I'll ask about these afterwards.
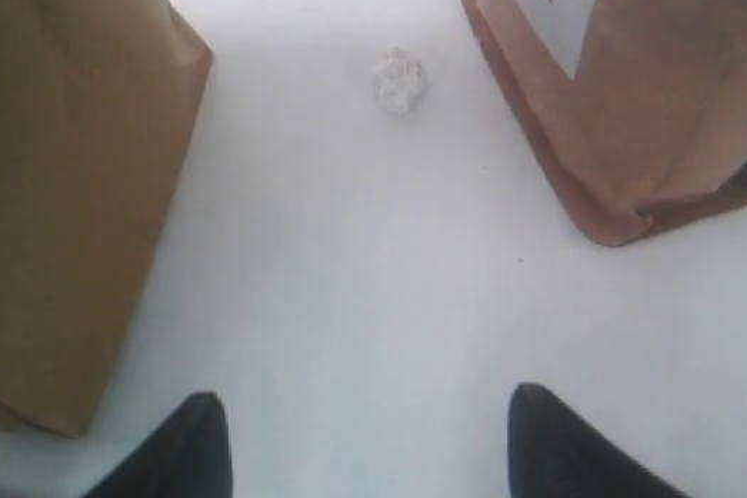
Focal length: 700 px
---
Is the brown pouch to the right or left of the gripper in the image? left
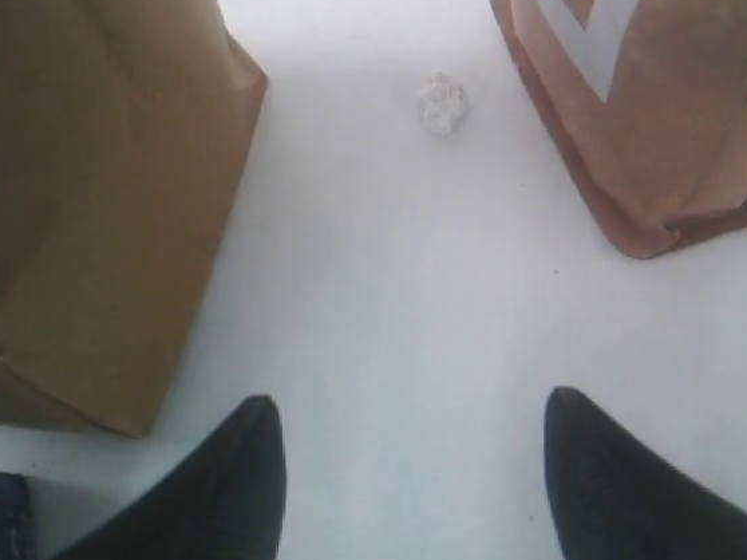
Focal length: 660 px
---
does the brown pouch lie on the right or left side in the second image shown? left
